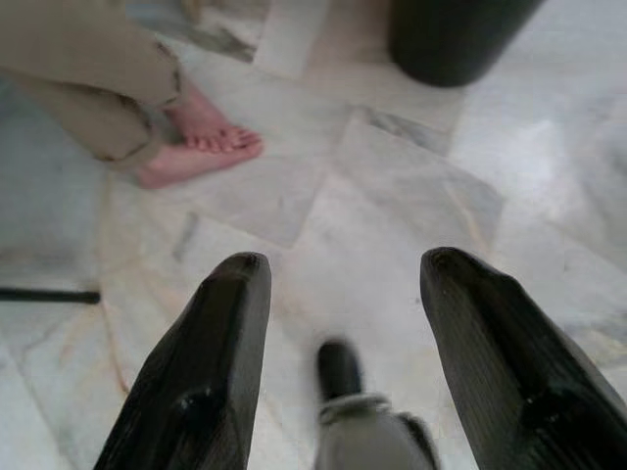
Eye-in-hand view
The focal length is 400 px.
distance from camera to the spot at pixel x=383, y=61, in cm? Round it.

roughly 82 cm

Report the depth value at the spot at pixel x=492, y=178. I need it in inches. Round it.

roughly 28 in

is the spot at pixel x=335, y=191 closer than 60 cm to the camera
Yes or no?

no

